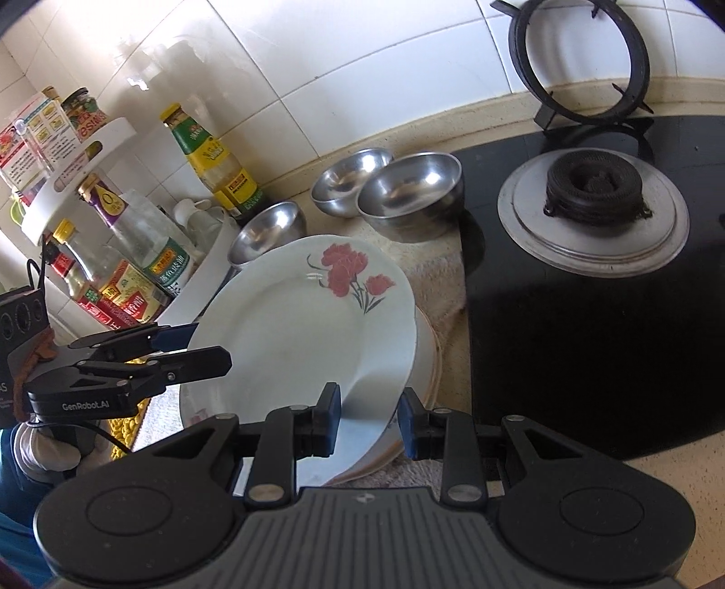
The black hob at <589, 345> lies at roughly 19.5 centimetres from the camera.
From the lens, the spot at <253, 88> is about 42.3 centimetres away.
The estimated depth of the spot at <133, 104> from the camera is 42.4 centimetres.
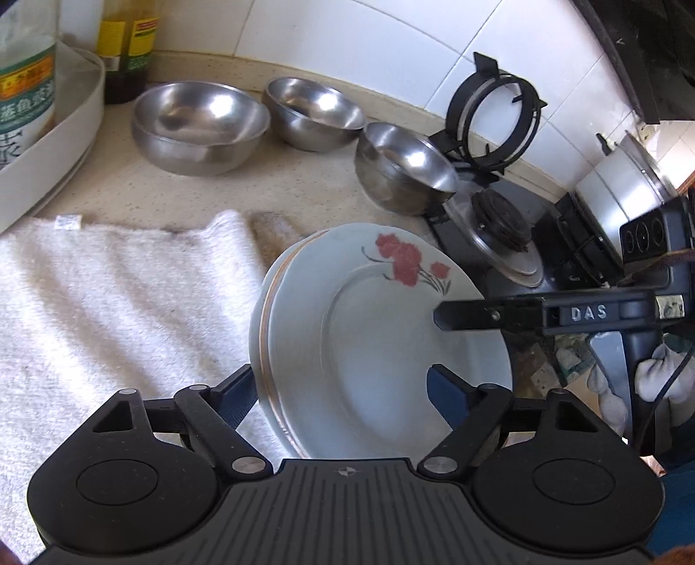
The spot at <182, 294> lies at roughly 17.8 centimetres from the camera.
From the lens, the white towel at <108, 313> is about 14.9 centimetres away.
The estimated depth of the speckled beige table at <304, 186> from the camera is 29.3 centimetres.
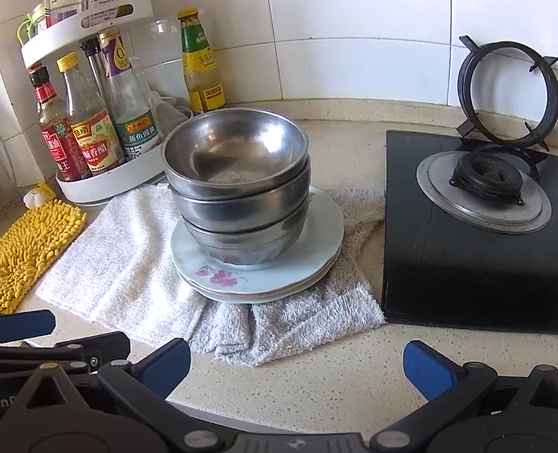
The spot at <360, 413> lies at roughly 20.5 centimetres from the camera.
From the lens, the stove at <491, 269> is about 28.3 centimetres away.
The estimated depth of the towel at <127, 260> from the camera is 37.9 centimetres.
